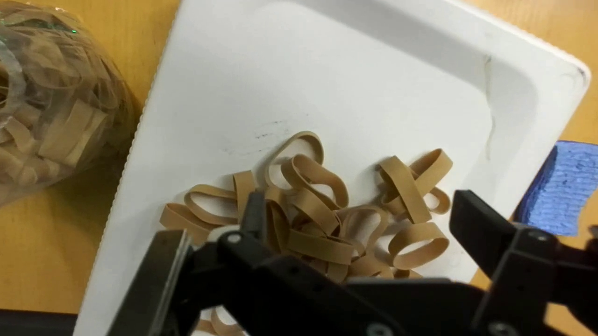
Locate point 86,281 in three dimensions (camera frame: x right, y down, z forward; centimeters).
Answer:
(-27.2, 14.7, 44.0)

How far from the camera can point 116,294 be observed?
10.52 inches

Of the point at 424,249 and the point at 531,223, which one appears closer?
the point at 424,249

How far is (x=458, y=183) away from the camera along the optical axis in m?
0.250

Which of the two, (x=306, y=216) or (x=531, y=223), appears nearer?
(x=306, y=216)

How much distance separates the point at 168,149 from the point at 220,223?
65mm

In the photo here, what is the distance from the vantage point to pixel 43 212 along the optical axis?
0.418 meters

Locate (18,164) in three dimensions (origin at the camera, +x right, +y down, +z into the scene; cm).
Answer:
(-19.4, -0.2, 23.8)

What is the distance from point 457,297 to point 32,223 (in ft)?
1.623

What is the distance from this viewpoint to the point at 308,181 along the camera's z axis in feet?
0.784

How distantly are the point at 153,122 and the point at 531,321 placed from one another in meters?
0.230

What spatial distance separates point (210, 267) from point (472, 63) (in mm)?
209

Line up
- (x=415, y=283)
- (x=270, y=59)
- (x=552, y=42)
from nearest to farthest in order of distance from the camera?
(x=415, y=283) → (x=270, y=59) → (x=552, y=42)

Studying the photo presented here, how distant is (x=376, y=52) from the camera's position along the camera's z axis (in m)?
0.229

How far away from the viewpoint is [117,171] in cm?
40.7

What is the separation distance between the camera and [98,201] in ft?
1.363

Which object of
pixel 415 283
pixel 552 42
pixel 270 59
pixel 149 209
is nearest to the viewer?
pixel 415 283

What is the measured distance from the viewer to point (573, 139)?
388 millimetres

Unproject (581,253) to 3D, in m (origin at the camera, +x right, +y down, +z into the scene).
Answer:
(0.098, 0.030, 0.119)

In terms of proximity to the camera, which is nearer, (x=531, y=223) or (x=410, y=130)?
(x=410, y=130)

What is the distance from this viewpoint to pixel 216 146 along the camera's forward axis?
0.795 ft

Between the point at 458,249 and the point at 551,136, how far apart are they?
0.102m

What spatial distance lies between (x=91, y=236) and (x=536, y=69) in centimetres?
48.3
